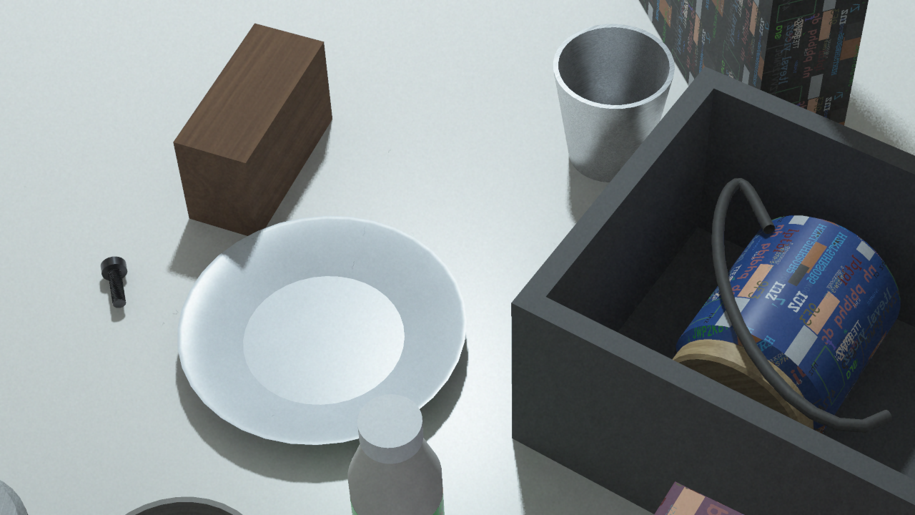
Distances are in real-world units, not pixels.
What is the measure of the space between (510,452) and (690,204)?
0.185m

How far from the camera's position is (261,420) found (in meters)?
1.008

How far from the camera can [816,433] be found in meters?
0.866

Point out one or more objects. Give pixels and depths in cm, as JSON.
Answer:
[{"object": "block", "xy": [254, 130], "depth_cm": 107.5}, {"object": "plate", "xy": [319, 327], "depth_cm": 106.1}]

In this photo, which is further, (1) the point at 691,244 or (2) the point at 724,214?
(1) the point at 691,244

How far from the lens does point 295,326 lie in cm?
106.2

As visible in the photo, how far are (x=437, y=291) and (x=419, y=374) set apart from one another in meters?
0.059

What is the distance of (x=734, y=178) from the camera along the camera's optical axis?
1055 millimetres

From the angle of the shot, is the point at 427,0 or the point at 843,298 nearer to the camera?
the point at 843,298

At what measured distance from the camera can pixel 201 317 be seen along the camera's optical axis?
1.055 metres

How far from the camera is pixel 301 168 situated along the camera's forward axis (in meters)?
1.146

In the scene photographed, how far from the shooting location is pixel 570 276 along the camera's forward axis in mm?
943

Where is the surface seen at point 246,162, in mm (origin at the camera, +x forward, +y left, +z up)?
(1059, 122, 55)

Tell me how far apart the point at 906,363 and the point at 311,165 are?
38.1 cm

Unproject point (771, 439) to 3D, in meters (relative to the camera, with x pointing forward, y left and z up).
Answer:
(0.870, -0.149, -0.086)

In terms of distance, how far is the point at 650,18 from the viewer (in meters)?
1.223

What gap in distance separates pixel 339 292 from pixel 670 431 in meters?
0.247

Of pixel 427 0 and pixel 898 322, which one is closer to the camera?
pixel 898 322
